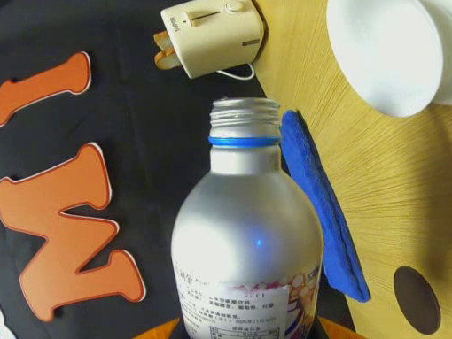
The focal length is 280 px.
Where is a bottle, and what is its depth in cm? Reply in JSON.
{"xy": [245, 229], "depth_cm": 9.2}
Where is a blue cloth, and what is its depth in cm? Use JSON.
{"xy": [300, 154], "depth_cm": 40.3}
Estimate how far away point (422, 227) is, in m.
0.212
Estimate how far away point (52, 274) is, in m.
0.470
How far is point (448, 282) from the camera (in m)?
0.191
